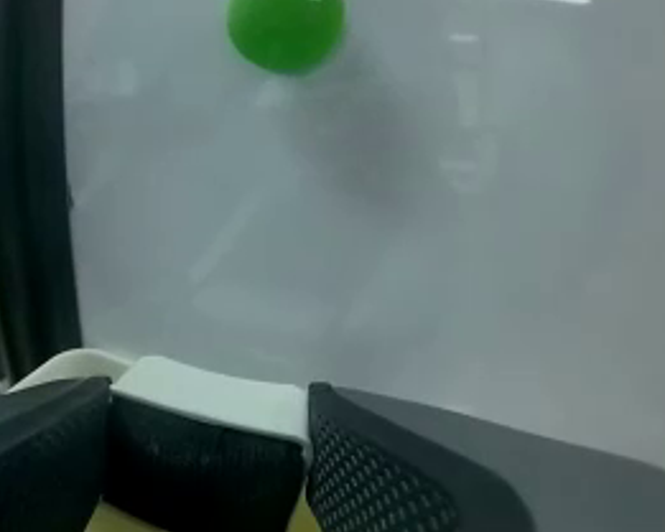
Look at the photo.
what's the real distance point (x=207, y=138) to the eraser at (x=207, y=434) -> roughly 0.077 meters
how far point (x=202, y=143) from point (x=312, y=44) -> roughly 0.042 meters
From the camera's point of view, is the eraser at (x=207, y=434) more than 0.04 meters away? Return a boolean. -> true
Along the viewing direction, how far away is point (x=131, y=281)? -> roughly 0.119 meters
